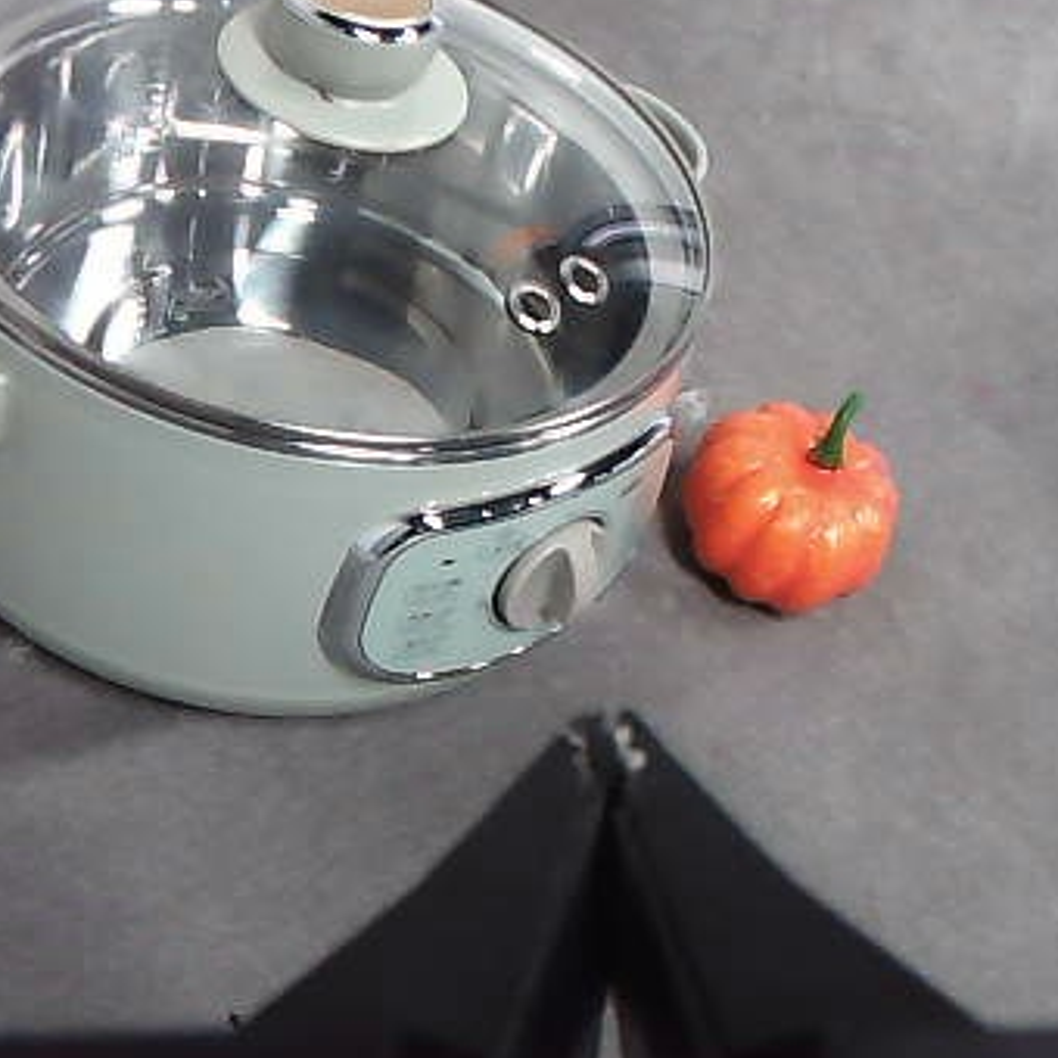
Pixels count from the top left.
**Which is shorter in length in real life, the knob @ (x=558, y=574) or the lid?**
The knob.

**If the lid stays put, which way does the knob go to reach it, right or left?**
Left.

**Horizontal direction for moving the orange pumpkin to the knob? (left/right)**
Left.

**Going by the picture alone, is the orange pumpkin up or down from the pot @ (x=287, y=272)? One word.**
Down.

